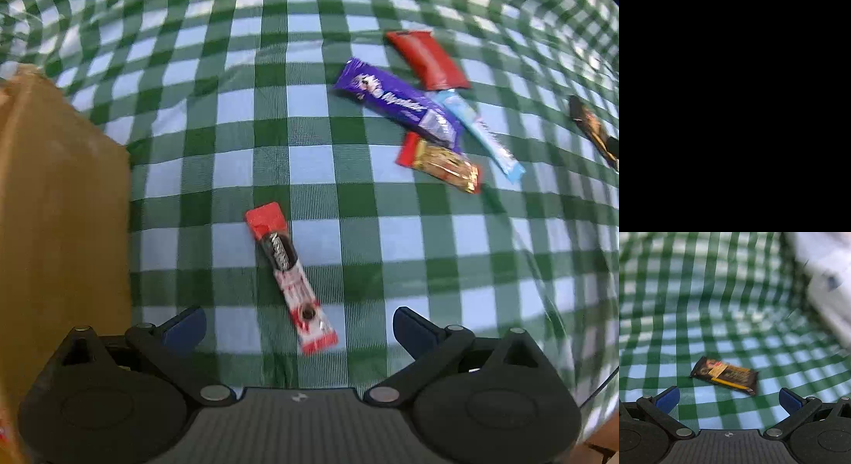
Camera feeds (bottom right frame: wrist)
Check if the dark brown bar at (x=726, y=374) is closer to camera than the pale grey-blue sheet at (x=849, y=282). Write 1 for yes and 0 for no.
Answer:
1
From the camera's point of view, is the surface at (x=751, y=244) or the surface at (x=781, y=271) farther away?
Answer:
surface at (x=781, y=271)
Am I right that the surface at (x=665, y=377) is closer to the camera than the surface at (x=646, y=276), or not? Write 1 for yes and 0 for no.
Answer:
1
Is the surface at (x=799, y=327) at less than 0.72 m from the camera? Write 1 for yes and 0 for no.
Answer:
1
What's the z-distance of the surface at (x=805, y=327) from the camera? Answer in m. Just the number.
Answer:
0.424
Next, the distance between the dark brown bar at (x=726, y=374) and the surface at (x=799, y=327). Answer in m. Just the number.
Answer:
0.282
